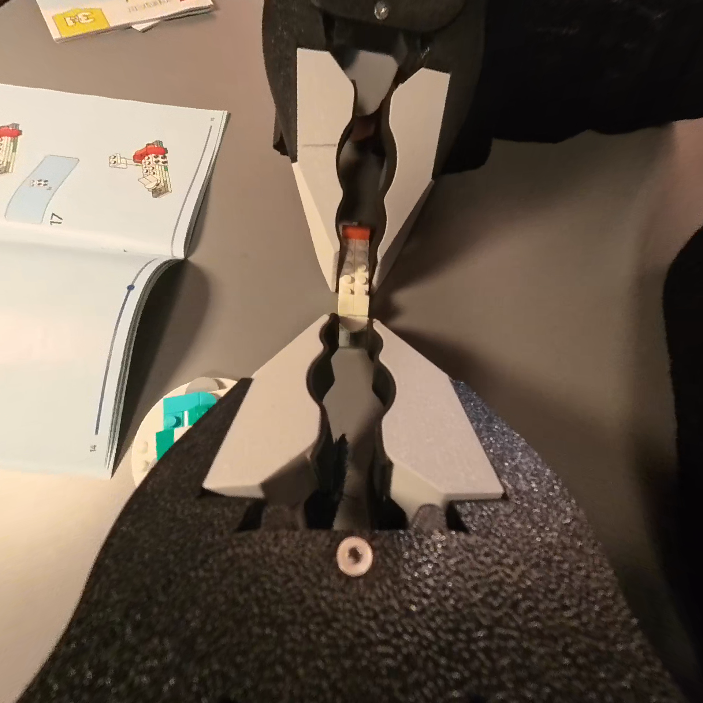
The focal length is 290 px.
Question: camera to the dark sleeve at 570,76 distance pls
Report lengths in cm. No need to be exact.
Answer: 19 cm

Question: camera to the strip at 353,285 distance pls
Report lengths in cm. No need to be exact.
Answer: 16 cm

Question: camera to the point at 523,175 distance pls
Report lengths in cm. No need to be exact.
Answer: 22 cm

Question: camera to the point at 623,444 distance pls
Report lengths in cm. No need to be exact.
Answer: 16 cm

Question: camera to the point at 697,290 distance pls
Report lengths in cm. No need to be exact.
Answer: 17 cm

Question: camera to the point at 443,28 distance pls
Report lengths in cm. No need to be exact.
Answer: 12 cm

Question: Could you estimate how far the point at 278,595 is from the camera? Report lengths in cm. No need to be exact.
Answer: 5 cm

